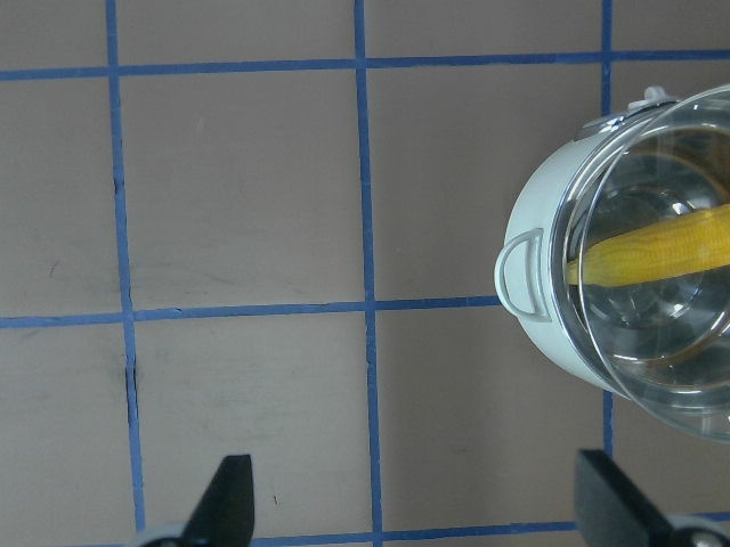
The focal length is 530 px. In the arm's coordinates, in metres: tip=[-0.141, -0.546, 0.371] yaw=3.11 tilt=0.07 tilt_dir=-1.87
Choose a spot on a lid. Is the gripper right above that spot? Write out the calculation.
Lid: at (650, 270)
Going straight down, the gripper lands at: (374, 318)
Error right in the image ~ 0.228 m
Error up in the image ~ 0.049 m
Image right, in the arm's axes = (cos(yaw), sin(yaw)) = (cos(3.11), sin(3.11)) = (-1.000, 0.032)
Image up, in the arm's axes = (-sin(yaw), cos(yaw)) = (-0.032, -1.000)
Move = error right * image right + error up * image up = 0.228 * (-1.000, 0.032) + 0.049 * (-0.032, -1.000) = (-0.230, -0.042) m
Goal = tip + move = (-0.141, -0.546) + (-0.230, -0.042) = (-0.371, -0.588) m
Length of the move = sqrt((-0.230)**2 + (-0.042)**2) = 0.234 m
Lined up (within 0.02 m)? 0.234 >= 0.02, so no
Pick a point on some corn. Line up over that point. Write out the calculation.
Corn: at (686, 244)
Going straight down, the gripper lands at: (374, 318)
Error right in the image ~ 0.255 m
Error up in the image ~ 0.071 m
Image right, in the arm's axes = (cos(yaw), sin(yaw)) = (cos(3.11), sin(3.11)) = (-1.000, 0.032)
Image up, in the arm's axes = (-sin(yaw), cos(yaw)) = (-0.032, -1.000)
Move = error right * image right + error up * image up = 0.255 * (-1.000, 0.032) + 0.071 * (-0.032, -1.000) = (-0.257, -0.063) m
Goal = tip + move = (-0.141, -0.546) + (-0.257, -0.063) = (-0.398, -0.609) m
Length of the move = sqrt((-0.257)**2 + (-0.063)**2) = 0.265 m
Already lined up (within 0.02 m)? 0.265 >= 0.02, so no
